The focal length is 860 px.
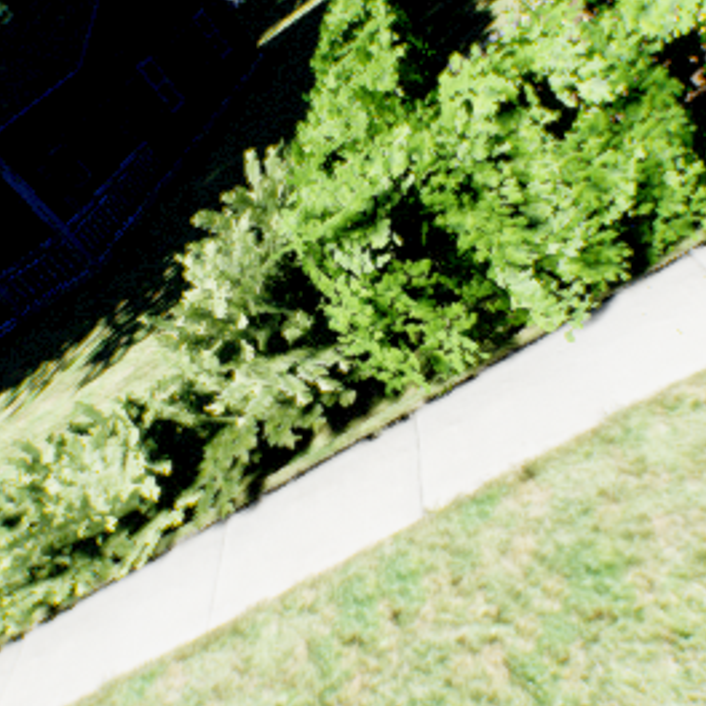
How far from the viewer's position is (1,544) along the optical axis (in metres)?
7.84

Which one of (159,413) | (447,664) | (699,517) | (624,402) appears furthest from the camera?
(159,413)

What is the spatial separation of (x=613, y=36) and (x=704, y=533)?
9.67ft

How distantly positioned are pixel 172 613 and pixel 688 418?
12.8 feet

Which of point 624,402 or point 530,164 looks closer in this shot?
point 624,402

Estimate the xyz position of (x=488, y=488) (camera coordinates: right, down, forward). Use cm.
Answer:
(81, 80, 521)

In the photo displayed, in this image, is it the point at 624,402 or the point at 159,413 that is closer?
the point at 624,402

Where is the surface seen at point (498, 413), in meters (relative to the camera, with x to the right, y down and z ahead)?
(0.97, 0.38, 5.71)

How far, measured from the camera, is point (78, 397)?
489 inches

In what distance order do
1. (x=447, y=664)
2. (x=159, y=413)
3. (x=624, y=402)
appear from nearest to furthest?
(x=447, y=664) → (x=624, y=402) → (x=159, y=413)

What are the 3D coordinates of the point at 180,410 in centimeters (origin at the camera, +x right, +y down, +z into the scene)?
(-146, 47, 726)

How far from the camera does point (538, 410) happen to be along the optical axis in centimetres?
547

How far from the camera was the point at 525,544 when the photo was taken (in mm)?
4680

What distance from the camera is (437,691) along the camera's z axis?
432 cm

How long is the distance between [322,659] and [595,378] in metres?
2.35

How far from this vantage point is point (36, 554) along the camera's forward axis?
7366 millimetres

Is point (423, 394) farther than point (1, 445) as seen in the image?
No

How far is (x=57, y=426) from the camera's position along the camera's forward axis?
1199cm

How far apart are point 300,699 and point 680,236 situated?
3925mm

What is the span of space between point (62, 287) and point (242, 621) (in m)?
14.7

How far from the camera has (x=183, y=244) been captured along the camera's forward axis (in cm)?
1573

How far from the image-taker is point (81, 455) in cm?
731

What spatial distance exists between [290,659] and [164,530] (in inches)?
104
